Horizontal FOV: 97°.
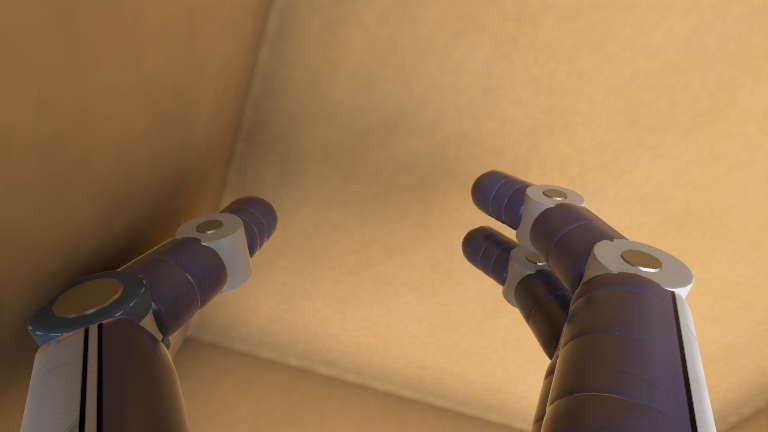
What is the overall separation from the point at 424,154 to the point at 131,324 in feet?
0.437

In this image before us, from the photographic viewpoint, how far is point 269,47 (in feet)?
0.474

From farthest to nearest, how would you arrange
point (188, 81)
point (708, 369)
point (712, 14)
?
point (708, 369) → point (712, 14) → point (188, 81)

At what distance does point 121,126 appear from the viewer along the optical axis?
0.239 feet

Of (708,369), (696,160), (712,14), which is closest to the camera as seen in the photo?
(712,14)

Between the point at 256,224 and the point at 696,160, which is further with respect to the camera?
the point at 696,160

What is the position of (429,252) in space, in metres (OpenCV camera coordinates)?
(0.026, 0.021, 0.197)

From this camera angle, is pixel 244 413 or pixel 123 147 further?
pixel 244 413

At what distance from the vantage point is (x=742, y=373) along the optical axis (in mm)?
253

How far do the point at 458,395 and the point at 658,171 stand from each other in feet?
0.658

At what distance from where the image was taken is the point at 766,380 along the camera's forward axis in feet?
0.844

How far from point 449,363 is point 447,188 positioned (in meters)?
0.137

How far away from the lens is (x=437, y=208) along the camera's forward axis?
0.601ft

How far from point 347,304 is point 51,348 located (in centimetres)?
16.1

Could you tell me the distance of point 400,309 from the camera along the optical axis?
21.8 cm

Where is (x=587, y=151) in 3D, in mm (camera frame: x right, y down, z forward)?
(101, -32, 169)

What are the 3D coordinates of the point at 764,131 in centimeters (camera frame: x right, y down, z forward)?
(18.4, -4.1, 16.5)

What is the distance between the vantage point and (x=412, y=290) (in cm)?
21.1

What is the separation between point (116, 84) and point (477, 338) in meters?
0.229

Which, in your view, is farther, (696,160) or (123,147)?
(696,160)

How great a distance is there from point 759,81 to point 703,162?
0.039m

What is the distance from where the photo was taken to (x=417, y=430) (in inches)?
9.41

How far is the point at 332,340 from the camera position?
23.1cm
